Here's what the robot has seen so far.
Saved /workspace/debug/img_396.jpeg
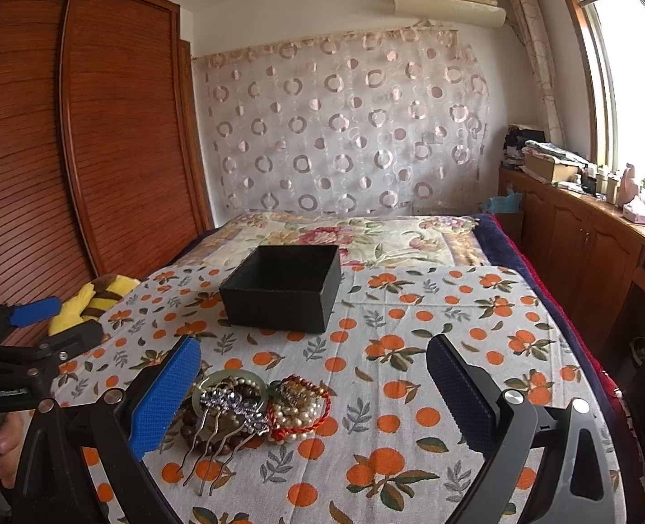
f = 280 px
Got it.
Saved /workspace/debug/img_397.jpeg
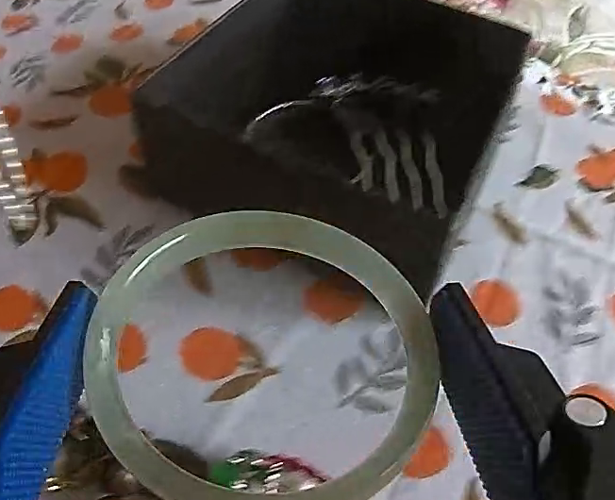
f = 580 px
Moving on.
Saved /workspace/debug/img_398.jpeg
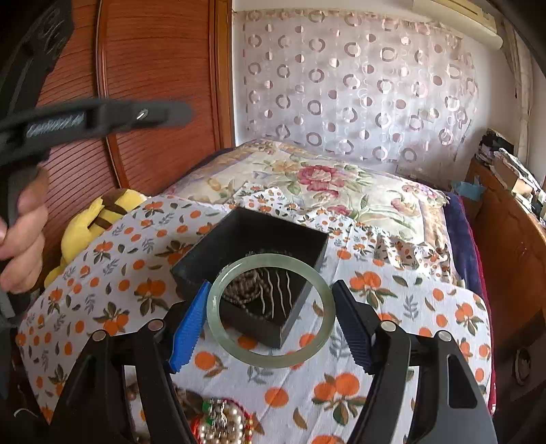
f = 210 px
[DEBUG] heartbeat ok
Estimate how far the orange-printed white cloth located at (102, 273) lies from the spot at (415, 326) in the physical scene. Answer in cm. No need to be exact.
44 centimeters

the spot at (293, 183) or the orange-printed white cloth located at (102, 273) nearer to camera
The orange-printed white cloth located at (102, 273)

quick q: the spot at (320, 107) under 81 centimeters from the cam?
No

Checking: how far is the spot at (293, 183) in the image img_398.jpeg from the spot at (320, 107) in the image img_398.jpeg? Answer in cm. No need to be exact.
119 centimeters

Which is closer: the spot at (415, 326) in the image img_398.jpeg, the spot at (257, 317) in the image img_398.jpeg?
The spot at (257, 317) in the image img_398.jpeg

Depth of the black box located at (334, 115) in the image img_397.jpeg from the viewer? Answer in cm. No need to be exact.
26 centimeters

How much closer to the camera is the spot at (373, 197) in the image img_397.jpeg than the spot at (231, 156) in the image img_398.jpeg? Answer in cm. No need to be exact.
98 centimeters

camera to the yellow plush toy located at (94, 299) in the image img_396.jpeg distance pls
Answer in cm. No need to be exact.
53 centimeters

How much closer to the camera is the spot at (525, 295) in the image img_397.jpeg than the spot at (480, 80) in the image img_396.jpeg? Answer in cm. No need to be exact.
133 centimeters

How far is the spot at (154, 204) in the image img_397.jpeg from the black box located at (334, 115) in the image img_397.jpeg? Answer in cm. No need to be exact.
9 centimeters

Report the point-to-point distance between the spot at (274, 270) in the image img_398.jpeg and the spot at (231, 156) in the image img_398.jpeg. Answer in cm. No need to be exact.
106 centimeters

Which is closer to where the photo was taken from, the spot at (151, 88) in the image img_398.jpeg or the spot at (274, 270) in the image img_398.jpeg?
The spot at (274, 270) in the image img_398.jpeg

